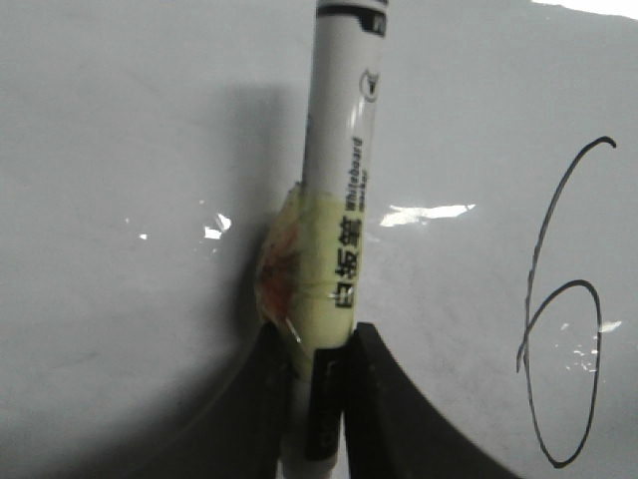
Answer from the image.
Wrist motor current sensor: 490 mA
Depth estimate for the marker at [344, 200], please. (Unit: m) 0.092 m
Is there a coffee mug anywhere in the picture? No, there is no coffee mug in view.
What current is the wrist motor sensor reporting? 490 mA
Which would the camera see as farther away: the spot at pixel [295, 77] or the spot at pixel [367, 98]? the spot at pixel [295, 77]
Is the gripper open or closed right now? Closed around the marker
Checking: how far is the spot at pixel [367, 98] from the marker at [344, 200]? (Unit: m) 0.019 m
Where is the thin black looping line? It is on the shiny pale surface, to the right of the marker.
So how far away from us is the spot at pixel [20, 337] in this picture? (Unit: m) 0.116 m
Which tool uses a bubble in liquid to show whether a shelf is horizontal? A spirit level
